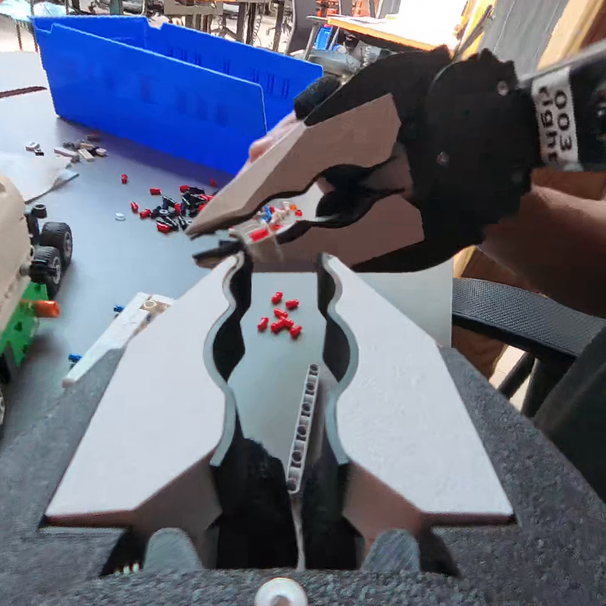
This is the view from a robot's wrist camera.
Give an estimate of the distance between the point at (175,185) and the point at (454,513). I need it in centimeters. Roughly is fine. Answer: Approximately 44 cm
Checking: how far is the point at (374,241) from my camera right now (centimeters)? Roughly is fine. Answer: Approximately 19 cm
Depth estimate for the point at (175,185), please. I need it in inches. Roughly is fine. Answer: Approximately 17 in
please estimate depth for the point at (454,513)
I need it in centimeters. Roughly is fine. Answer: Approximately 6 cm
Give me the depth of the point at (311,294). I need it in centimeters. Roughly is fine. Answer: Approximately 34 cm
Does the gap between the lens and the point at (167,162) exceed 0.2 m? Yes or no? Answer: Yes
